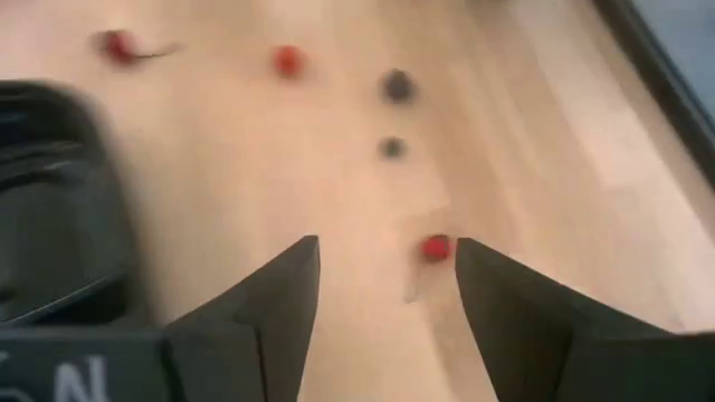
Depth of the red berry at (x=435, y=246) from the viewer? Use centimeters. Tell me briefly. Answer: It's roughly 25.5 centimetres from the lens.
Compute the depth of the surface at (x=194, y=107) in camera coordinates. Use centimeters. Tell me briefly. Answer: That's 28.0 centimetres.
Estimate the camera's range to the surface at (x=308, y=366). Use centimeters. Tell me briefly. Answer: Looks like 22.8 centimetres.
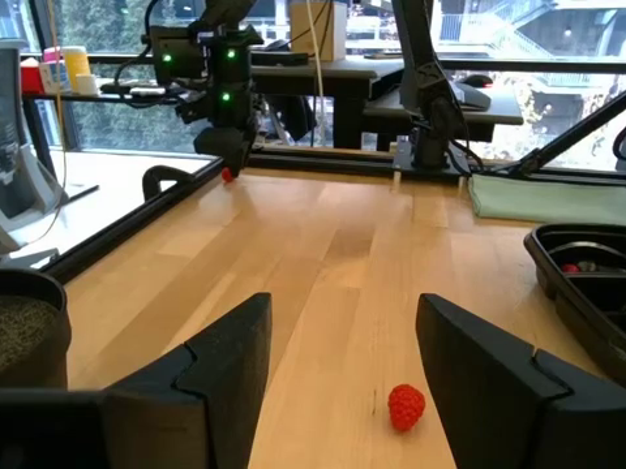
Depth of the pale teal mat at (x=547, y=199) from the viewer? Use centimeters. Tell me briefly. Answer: It's roughly 64.9 centimetres from the lens.
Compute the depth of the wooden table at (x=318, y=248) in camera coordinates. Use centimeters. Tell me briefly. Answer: That's 52.5 centimetres.
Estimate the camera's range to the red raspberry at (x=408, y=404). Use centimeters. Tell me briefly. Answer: Looks like 28.1 centimetres.
